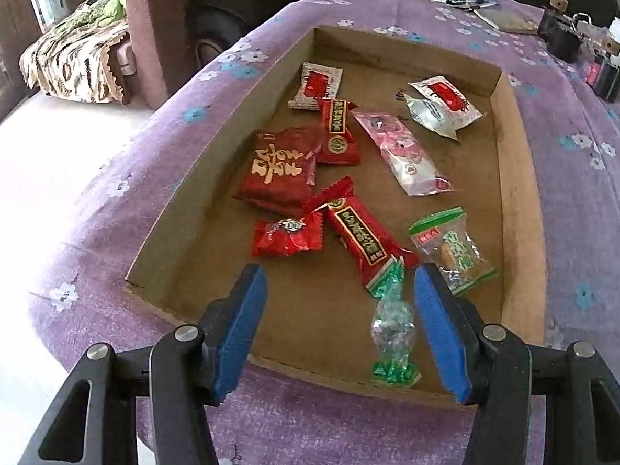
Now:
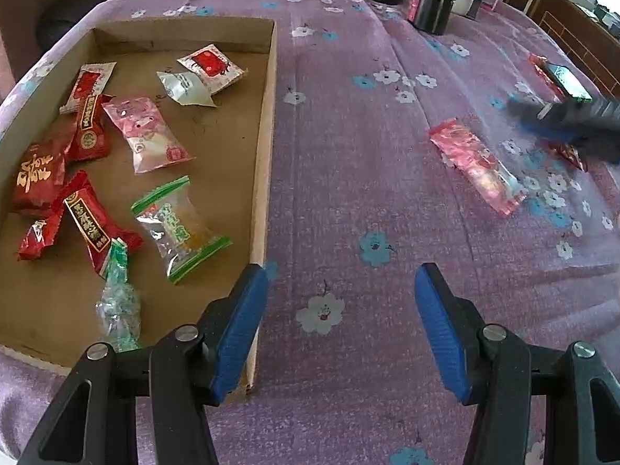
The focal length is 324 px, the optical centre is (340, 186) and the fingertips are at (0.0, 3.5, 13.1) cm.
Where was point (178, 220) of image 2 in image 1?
[465, 249]
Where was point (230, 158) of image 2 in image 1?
[483, 196]
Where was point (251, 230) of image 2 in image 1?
[507, 264]
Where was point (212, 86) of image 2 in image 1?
[455, 121]
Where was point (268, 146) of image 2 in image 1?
[534, 193]
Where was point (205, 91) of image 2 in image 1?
[451, 125]
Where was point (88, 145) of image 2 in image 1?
[337, 150]
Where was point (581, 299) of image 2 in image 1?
out of view
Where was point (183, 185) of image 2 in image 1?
[460, 216]
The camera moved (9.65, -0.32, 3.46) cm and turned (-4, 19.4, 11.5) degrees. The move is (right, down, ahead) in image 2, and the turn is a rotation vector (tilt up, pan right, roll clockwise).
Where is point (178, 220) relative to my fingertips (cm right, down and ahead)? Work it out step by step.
In image 1: (465, 249)
Lens distortion: too large to triangulate
Estimated depth ~ 15.7 cm
Right of the camera ~ -8.7 cm
Down from the camera ~ 1.8 cm
Offset = (right, down, depth) - fingertips = (-8.7, 1.8, 15.7) - (0.0, 3.5, 13.1) = (-8.7, -1.7, 2.6) cm
Would closing now pinch that exact spot? no
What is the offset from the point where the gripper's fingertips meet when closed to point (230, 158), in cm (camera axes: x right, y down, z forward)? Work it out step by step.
In image 1: (483, 196)
Lens distortion: too large to triangulate
Estimated depth ~ 21.0 cm
Right of the camera ~ -7.4 cm
Down from the camera ~ -1.9 cm
Offset = (right, down, depth) - fingertips = (-7.4, -1.9, 21.0) - (0.0, 3.5, 13.1) = (-7.4, -5.4, 7.9) cm
Would closing now pinch that exact spot? no
